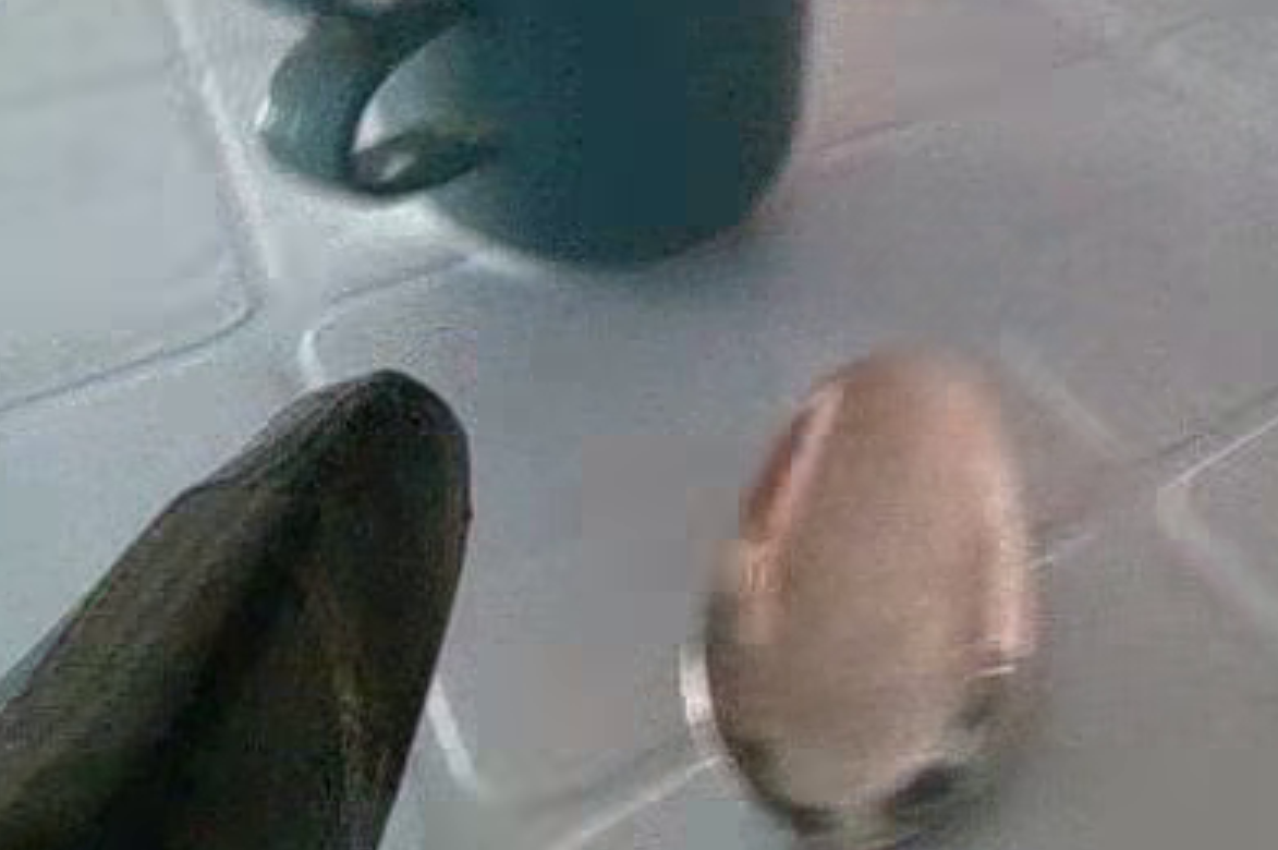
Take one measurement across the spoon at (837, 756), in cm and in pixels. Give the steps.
Actual size ≈ 3.3 cm
Edge pixels: (688, 705), (963, 800)
Size in pixels = √((963 − 688)² + (800 − 705)²) = 291 px
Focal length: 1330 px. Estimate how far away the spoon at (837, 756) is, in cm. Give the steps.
Depth = focal length × actual size / size in pixels = 1330 × 3.3 / 291 = 15.1 cm
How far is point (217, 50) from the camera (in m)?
0.290
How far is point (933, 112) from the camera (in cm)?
28.2
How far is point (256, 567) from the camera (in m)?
0.070
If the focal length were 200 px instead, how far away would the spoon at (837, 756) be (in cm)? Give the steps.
Depth = focal length × actual size / size in pixels = 200 × 3.3 / 291 = 2.3 cm
